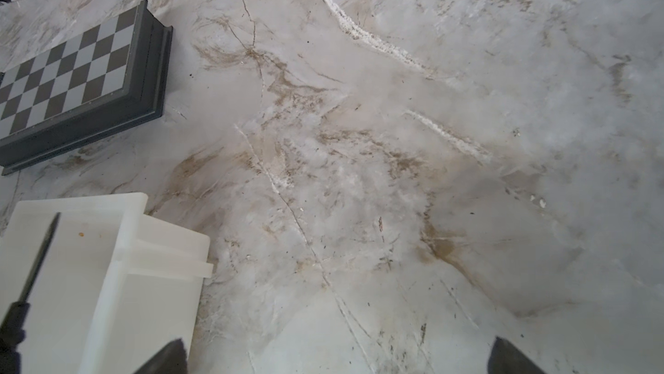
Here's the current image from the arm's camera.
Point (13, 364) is 81 millimetres above the tabletop.
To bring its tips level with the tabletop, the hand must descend 103 millimetres.
